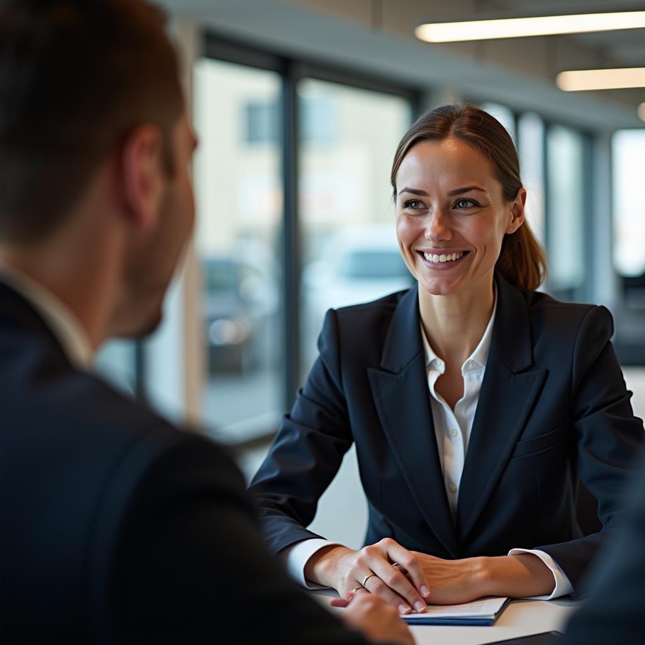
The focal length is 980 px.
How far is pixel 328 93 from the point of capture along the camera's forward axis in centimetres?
710

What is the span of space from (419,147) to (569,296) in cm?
1042

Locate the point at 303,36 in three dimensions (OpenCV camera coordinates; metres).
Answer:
(-0.11, -1.68, 5.77)

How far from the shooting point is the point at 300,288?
692 centimetres

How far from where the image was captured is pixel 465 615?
62.9 inches

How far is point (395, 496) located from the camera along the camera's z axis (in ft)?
6.70

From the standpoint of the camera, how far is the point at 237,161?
623cm

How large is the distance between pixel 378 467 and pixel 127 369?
140 inches

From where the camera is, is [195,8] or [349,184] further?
[349,184]

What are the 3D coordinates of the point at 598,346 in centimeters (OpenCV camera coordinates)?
(57, 5, 204)

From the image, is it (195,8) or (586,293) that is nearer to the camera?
(195,8)

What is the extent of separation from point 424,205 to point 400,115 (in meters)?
6.35

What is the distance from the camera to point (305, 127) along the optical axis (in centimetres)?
686

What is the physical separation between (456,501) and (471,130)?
78cm

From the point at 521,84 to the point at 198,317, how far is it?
4207mm

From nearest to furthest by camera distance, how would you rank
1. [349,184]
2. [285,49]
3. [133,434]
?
[133,434], [285,49], [349,184]

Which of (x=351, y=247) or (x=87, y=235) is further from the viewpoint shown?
(x=351, y=247)

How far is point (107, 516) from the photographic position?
0.76 m

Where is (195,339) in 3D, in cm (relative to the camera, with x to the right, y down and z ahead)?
(-69, 9, 538)

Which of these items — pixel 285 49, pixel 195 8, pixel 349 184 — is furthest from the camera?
pixel 349 184

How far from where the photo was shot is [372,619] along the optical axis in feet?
4.09

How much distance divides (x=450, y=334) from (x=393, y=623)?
995mm

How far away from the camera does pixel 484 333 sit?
2.14m
